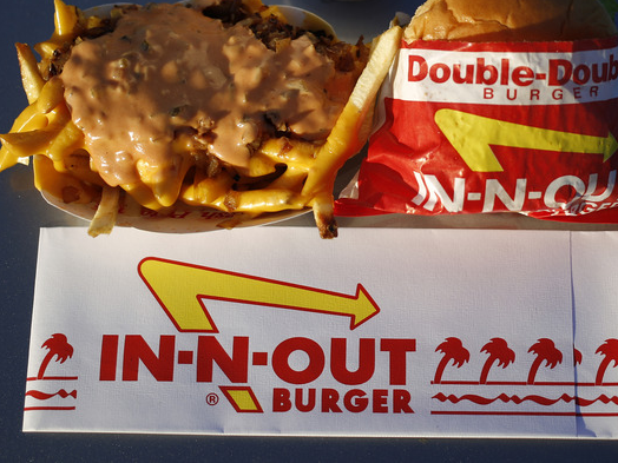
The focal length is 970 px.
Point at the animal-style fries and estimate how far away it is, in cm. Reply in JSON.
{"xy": [192, 113], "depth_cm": 41.1}
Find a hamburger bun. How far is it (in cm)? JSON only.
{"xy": [511, 8], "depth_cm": 40.2}
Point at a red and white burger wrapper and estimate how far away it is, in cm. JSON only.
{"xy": [512, 136], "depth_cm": 40.5}
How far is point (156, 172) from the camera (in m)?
0.410
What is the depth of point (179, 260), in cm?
46.8
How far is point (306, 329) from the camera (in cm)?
46.4
